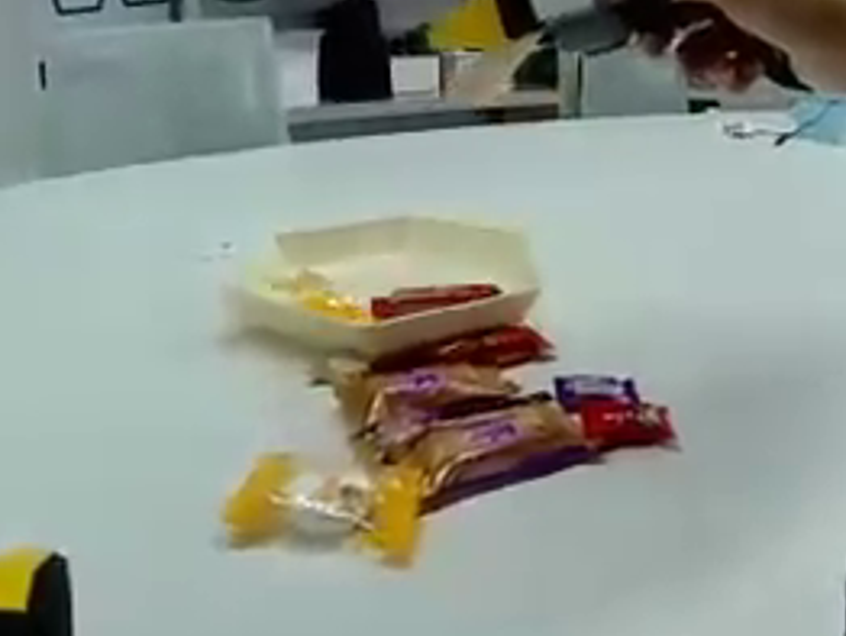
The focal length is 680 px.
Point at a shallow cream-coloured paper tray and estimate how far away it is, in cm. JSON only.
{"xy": [363, 259], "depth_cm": 54.0}
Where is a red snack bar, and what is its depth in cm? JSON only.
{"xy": [608, 421], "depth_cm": 30.9}
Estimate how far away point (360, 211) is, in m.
0.727
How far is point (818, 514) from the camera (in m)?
0.240
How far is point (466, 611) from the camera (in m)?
0.210
